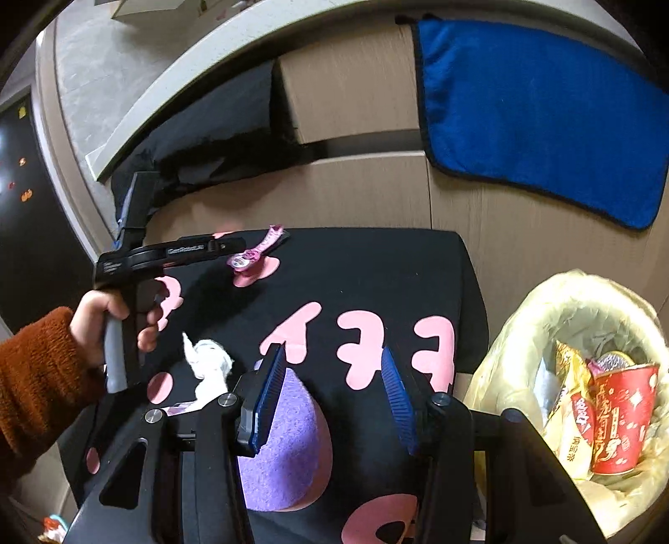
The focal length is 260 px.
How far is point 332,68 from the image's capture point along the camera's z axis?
211 mm

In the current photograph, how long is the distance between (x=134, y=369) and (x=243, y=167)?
0.949 ft

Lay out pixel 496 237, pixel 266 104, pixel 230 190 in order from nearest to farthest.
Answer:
pixel 266 104 → pixel 496 237 → pixel 230 190

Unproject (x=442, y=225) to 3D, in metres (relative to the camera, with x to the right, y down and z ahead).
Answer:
(0.135, -0.072, 0.292)

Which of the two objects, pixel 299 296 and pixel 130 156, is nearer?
pixel 299 296

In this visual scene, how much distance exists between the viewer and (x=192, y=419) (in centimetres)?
7.0

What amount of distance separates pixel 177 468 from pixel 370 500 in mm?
116

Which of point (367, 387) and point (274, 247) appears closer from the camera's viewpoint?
point (367, 387)

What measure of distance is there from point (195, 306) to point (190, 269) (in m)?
0.114

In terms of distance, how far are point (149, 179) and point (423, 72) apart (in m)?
0.284

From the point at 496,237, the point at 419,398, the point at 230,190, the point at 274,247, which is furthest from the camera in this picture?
the point at 230,190

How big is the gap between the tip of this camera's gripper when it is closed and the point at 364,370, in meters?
0.065

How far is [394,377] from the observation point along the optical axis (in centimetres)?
9.6

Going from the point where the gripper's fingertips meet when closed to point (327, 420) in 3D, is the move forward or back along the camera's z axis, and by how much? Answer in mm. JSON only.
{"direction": "forward", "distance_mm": 32}

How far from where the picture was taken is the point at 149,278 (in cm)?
17.9

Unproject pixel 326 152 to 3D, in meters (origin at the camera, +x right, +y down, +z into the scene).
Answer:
(-0.008, -0.167, 0.299)

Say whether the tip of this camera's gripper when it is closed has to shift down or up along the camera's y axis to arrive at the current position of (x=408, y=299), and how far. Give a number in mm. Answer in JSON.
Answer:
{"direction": "up", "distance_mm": 23}

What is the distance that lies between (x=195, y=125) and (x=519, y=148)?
0.408 m

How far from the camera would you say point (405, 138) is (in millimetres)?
246

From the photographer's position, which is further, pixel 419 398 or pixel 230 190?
pixel 230 190

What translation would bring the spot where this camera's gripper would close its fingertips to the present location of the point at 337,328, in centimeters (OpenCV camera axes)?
(0.3, 0.2, 9.1)

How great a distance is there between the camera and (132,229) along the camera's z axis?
7.01 inches

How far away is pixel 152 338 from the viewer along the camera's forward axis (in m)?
0.202

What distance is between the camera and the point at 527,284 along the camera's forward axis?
0.933 feet

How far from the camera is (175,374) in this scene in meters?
0.225

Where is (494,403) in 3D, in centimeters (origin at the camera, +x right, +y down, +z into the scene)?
(10.2, 7.5, 12.6)

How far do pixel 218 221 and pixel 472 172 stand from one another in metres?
0.432
